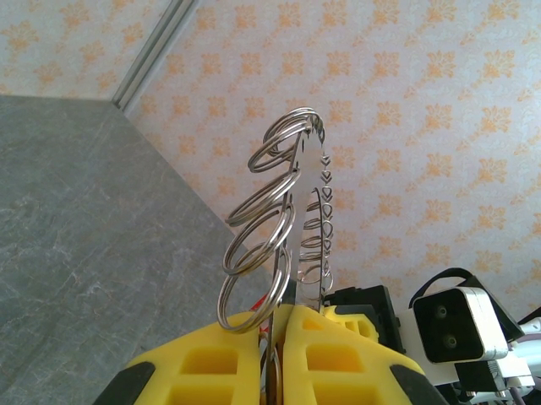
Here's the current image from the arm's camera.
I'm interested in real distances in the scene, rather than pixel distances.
- I'm wondering how far the spot at pixel (386, 198) is from the spot at pixel (150, 180).
- 19.3 in
- I'm wondering how far the spot at pixel (404, 146) is from the spot at pixel (459, 304).
- 20.3 in
- I'm wondering how far the spot at pixel (450, 60) is from the spot at pixel (107, 285).
- 27.0 in
- Tell me how far into the scene the spot at pixel (450, 60) sits, measured from the camera.
- 23.7 in
- Looking at this photo, would you say the spot at pixel (150, 180) is nearer to the camera than the spot at pixel (107, 285)? True or false?
- False
- Which is the far one, the spot at pixel (407, 329) or the spot at pixel (404, 146)?
- The spot at pixel (404, 146)
- Give the depth of the spot at pixel (386, 198) relative to the camera.
- 27.5 in
- Depth estimate for the spot at pixel (459, 304), please.
- 8.0 in
